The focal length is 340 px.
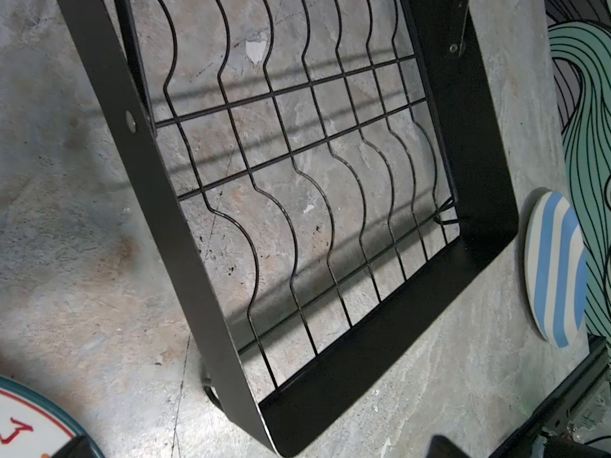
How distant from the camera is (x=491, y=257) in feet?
0.993

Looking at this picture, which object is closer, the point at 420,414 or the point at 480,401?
the point at 420,414

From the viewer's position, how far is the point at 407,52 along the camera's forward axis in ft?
1.109

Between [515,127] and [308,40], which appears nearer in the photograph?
[308,40]

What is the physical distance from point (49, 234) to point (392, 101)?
280mm

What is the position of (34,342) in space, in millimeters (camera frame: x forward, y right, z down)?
(147, -131, 52)

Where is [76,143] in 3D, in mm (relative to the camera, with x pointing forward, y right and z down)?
(167, -120, -42)

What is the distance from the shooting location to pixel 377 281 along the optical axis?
0.972 feet

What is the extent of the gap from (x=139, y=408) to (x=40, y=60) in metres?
0.177

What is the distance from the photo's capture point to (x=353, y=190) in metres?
0.284

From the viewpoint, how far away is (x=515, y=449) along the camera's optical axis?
1.379 feet

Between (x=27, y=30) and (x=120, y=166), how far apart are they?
0.073 meters

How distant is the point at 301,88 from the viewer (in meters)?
0.253

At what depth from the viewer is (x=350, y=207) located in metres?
0.280

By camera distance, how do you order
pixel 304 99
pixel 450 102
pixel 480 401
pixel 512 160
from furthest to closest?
pixel 512 160 → pixel 480 401 → pixel 450 102 → pixel 304 99

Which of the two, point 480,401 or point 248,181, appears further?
point 480,401

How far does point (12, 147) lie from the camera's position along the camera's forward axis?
0.150 meters

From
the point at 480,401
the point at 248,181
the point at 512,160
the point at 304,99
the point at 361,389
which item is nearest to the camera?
the point at 361,389

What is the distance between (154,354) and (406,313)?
0.567ft

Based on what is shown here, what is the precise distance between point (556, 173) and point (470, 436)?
397mm

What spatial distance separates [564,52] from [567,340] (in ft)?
1.426

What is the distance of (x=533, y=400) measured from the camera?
0.475m

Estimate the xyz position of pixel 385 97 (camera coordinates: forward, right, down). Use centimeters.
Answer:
(31.4, 6.5, -10.4)
